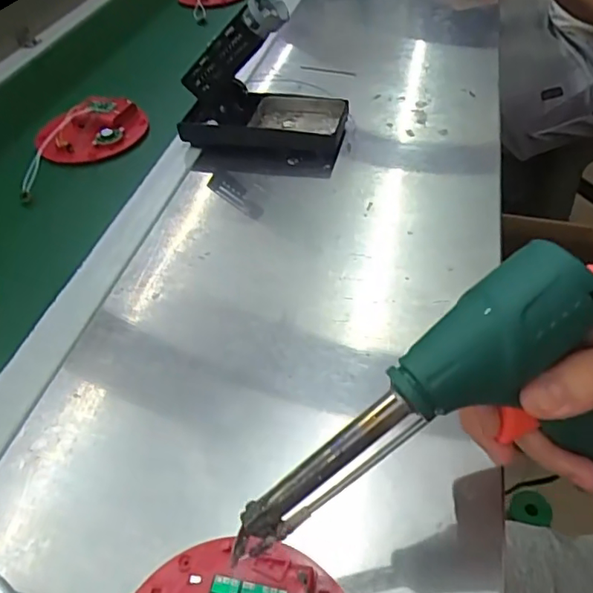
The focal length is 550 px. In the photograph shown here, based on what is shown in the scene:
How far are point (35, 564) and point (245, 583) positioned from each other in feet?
0.404

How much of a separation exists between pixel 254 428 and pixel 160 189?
308 millimetres

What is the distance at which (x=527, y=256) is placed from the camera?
0.226m

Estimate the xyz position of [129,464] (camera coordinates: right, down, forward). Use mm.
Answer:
(-102, 103, 337)

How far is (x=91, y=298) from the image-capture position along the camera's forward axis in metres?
0.445

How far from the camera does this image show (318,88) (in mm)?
697

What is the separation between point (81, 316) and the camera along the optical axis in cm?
43.2

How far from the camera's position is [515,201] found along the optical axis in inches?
44.55

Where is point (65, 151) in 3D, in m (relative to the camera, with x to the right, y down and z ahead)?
(-0.260, -0.163, 0.617)

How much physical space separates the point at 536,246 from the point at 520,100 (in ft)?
2.811

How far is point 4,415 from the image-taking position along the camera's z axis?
1.253 feet

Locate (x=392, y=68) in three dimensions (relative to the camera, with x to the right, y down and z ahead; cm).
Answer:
(12.6, -29.7, 71.7)

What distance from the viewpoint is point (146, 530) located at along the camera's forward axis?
30.6cm

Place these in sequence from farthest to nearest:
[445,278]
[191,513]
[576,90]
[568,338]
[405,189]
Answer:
[576,90] → [405,189] → [445,278] → [191,513] → [568,338]

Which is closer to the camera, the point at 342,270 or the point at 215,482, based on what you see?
the point at 215,482

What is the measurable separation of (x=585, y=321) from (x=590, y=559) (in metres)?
0.265

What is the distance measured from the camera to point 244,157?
58.9cm

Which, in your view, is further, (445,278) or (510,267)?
(445,278)

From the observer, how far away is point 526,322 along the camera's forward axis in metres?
0.211

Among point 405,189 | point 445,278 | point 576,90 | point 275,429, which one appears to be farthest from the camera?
point 576,90

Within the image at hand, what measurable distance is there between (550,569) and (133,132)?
0.599m

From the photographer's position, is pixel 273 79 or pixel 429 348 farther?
pixel 273 79
